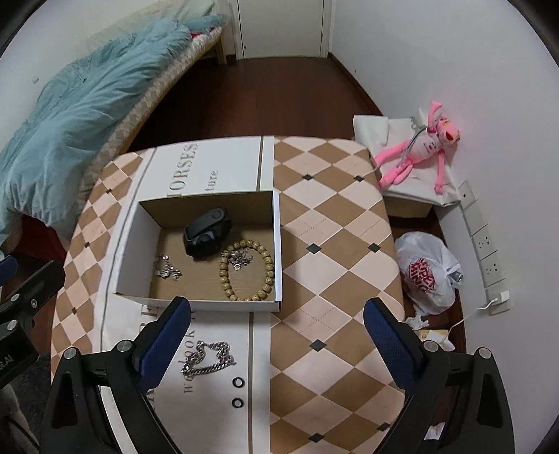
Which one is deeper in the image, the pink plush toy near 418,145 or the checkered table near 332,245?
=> The pink plush toy
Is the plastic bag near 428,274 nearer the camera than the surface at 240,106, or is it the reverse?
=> The plastic bag near 428,274
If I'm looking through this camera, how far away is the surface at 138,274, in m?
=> About 0.23 m
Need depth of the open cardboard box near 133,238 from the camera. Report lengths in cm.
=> About 22 cm
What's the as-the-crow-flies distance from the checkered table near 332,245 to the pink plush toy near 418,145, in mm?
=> About 634 mm
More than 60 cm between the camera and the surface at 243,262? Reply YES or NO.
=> NO
